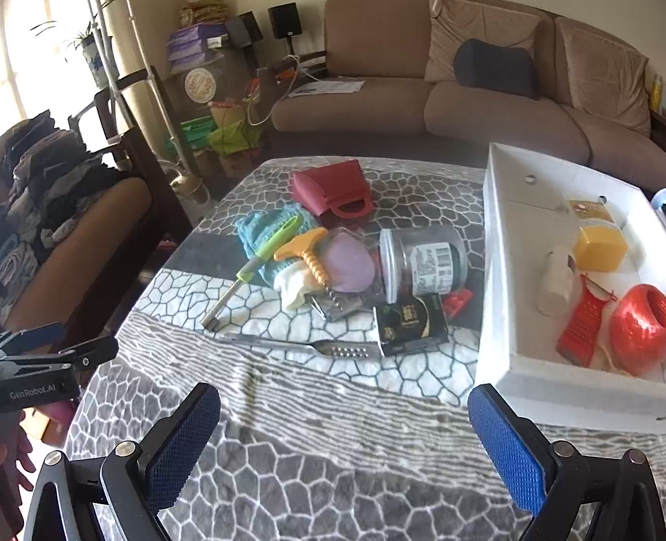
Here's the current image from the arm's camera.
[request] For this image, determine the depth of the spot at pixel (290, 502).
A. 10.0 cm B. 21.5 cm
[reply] B
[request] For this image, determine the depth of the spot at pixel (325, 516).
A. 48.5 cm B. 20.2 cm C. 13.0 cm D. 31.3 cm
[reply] B
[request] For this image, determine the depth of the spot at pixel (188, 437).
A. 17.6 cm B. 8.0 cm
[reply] B
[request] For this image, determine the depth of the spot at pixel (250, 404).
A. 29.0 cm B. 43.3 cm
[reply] A
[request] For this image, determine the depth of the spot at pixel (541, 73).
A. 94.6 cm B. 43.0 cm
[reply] A
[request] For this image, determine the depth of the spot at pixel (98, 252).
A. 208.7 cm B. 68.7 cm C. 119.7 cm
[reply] B
